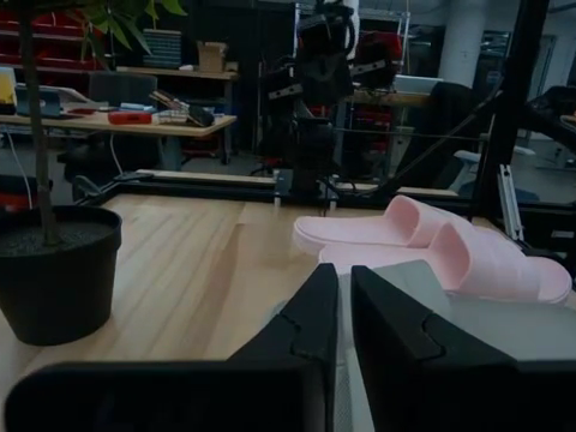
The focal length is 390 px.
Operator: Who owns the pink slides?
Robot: The photo doesn't show who owns them, so I can't tell.
Operator: How far away from the viewer does the spot at (11,337) sit? [meters]
Robot: around 0.37 metres
Operator: Tell me how far into the scene the spot at (431,72) sits, measured from the camera. [meters]
Robot: around 4.58 metres
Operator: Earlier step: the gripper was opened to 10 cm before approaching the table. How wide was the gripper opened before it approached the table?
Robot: 10 cm
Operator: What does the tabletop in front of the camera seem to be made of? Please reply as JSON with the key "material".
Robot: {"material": "wood"}
Operator: I need to know which of the pink slides at (438,240) and the spot at (466,61) is farther from the camera.
Robot: the spot at (466,61)
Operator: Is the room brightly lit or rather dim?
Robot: The room looks rather dim, especially in the background.
